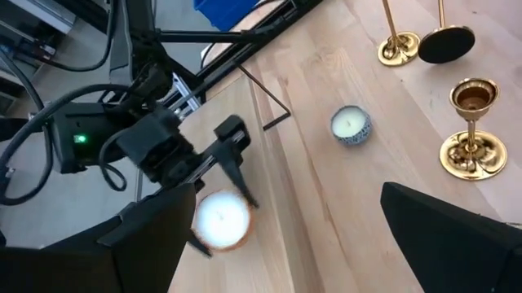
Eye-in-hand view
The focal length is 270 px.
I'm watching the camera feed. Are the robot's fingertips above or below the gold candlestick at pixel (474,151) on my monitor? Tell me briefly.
The robot's fingertips appear below the gold candlestick at pixel (474,151) in the picture.
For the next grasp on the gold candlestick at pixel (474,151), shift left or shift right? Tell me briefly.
Right, that's it.
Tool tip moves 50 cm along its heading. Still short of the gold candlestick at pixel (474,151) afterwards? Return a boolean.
False
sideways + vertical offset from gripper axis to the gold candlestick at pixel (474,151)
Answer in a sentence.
Move the gripper 25.1 cm to the right and 6.2 cm down.
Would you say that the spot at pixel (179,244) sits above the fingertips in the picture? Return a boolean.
False.
